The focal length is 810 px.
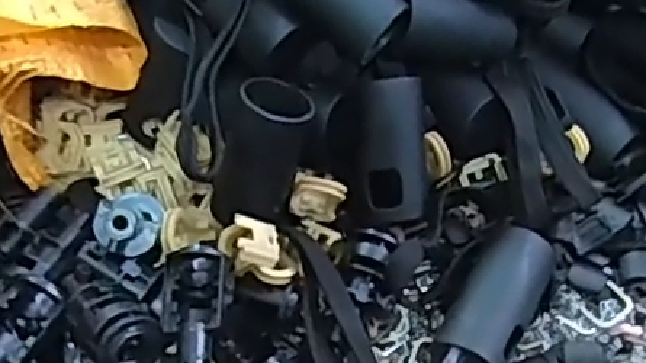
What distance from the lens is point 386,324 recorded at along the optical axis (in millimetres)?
347

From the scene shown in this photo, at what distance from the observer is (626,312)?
0.333 metres

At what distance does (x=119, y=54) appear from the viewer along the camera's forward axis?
38.7cm

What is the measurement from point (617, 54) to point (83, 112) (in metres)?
0.261

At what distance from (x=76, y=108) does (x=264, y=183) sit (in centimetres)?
12.1

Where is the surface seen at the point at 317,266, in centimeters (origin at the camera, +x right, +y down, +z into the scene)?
(-0.2, 3.6, 33.7)

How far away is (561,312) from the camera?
0.340m

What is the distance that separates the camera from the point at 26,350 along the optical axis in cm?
30.9

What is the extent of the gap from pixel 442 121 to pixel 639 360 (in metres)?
0.135

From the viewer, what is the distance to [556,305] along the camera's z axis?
0.341 meters

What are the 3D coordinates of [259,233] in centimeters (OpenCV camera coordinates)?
(-2.6, 2.2, 33.6)

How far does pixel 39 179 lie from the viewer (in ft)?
1.241

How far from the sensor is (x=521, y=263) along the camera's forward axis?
324 mm

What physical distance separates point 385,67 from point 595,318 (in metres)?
0.145

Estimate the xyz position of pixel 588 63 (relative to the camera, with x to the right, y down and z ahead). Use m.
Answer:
(0.130, -0.057, 0.402)

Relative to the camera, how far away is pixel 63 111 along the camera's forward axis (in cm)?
40.8
